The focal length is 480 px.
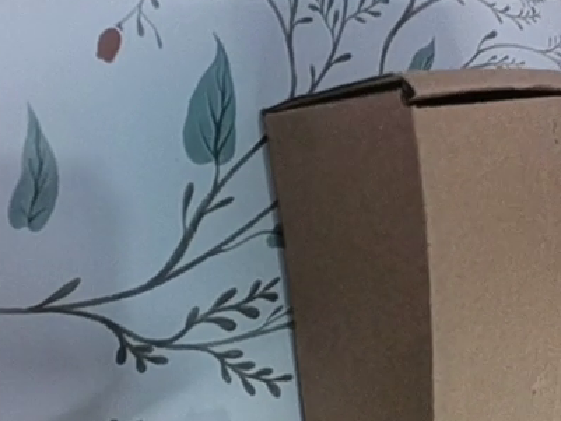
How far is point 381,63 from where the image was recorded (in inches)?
5.60

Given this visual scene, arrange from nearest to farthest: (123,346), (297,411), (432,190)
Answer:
(432,190)
(123,346)
(297,411)

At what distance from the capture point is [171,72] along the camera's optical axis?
10.8 cm

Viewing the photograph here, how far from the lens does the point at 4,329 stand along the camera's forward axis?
0.091 metres

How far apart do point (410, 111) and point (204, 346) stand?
0.253 feet

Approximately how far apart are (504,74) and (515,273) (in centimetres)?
4.4

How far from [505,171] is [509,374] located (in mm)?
49

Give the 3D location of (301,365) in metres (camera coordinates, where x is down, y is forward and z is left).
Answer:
(0.043, 0.128, -0.006)

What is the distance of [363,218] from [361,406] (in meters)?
0.047

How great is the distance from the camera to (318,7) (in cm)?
12.9

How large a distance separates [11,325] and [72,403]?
0.024m

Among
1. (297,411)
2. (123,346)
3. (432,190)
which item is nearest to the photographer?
(432,190)

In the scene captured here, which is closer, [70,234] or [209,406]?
[70,234]

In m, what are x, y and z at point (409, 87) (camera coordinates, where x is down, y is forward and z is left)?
(-0.021, 0.077, -0.022)

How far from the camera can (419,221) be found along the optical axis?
0.082m

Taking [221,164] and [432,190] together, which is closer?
[432,190]

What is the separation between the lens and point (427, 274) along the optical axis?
0.083 meters

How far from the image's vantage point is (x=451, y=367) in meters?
0.088

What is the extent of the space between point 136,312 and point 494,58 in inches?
6.44

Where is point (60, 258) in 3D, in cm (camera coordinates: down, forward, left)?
(1.0, 9.8, 4.9)

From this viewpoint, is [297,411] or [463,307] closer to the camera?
[463,307]

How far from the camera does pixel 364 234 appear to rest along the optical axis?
0.094 m

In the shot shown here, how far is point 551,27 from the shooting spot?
20.3 centimetres
